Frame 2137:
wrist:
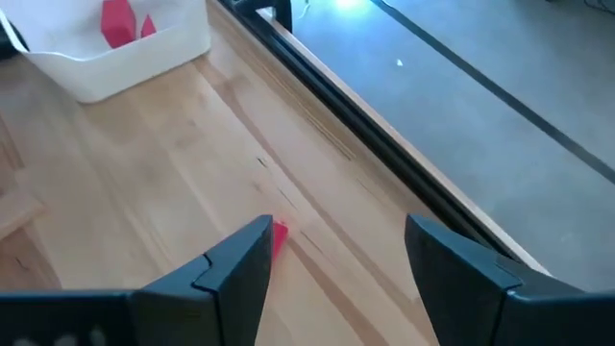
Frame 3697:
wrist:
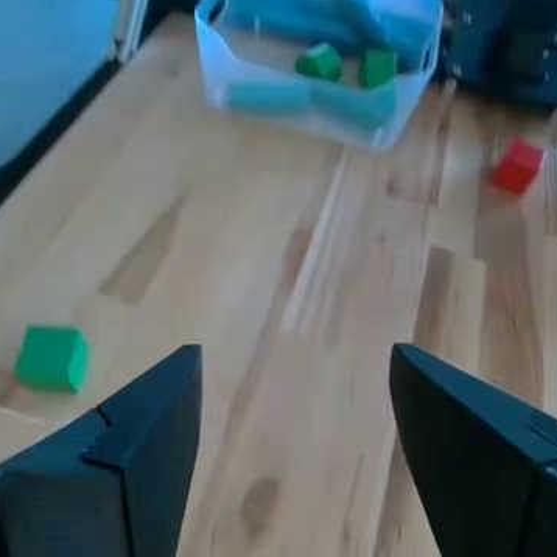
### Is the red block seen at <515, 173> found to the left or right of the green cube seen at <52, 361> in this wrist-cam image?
Right

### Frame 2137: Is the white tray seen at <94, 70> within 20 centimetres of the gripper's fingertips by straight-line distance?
No

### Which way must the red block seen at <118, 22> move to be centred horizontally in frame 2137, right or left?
Right

